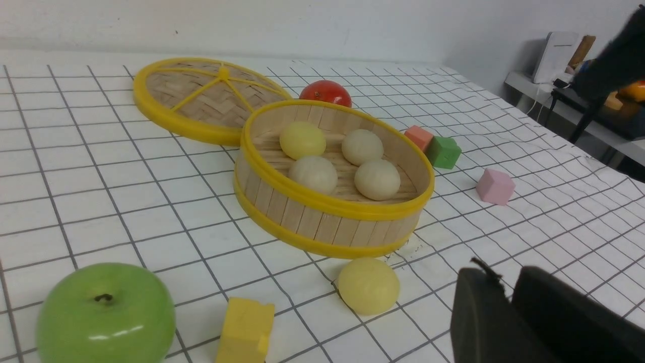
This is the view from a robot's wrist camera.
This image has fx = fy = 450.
Q1. I want to know how far the surface at column 285, row 141 is from the camera. Roughly is fine.
A1. 526 mm

Q2. I want to know how far the surface at column 387, row 217 is from the camera. Roughly is fine.
A2. 442 mm

Q3. I want to know how far the surface at column 78, row 315 is from the camera. Roughly is fine.
A3. 260 mm

Q4. I want to know how far the surface at column 609, row 271 is from the camera. Roughly is fine.
A4. 578 mm

Q5. I want to know how far the surface at column 133, row 175 is from the camera. Roughly is fine.
A5. 466 mm

Q6. I want to know how far the surface at column 8, row 292 is from the camera. Roughly is fine.
A6. 326 mm

Q7. How far off is the surface at column 39, row 84 from whoever took this picture? Roughly is fine.
A7. 552 mm

